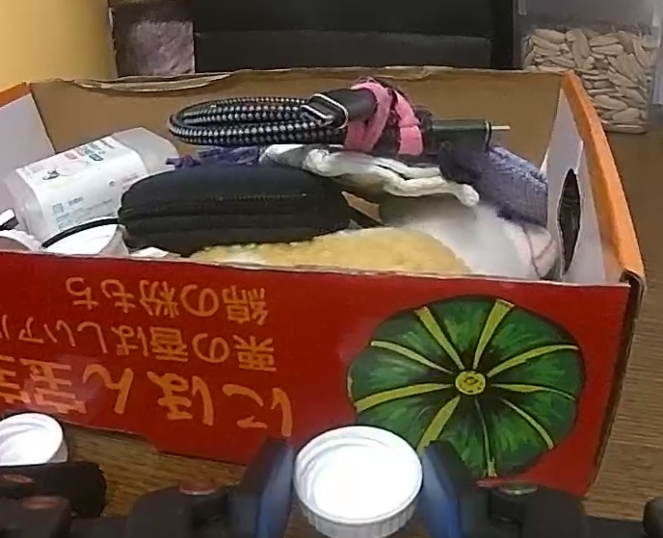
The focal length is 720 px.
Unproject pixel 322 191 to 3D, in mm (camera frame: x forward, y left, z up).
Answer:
(218, 3, 24)

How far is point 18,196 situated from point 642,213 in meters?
0.318

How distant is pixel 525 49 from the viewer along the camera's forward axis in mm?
487

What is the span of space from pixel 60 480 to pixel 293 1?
456 millimetres

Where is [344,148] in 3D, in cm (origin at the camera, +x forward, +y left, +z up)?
(21.6, -0.4, 3.7)

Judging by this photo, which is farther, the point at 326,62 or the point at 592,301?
the point at 326,62

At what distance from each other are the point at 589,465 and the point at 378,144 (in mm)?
112

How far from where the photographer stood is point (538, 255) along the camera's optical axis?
24.1cm

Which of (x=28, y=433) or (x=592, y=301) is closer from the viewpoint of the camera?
(x=592, y=301)

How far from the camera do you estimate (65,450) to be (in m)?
0.209

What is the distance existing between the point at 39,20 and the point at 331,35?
223 mm

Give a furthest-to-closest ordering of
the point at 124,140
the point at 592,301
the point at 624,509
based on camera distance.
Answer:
1. the point at 124,140
2. the point at 624,509
3. the point at 592,301

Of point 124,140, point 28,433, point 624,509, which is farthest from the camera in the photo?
point 124,140

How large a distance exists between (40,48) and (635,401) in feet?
1.482

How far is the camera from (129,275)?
18.0 cm

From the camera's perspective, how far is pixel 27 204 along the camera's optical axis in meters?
0.318

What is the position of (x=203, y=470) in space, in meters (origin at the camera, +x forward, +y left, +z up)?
(0.207, 0.038, -0.060)

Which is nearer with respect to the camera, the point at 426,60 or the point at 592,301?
the point at 592,301

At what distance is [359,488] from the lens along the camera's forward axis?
135 mm

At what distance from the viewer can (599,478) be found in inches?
7.60

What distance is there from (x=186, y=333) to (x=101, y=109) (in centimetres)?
27.5

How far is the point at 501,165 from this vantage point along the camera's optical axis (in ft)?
0.736

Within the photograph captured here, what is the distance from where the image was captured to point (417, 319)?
167 mm
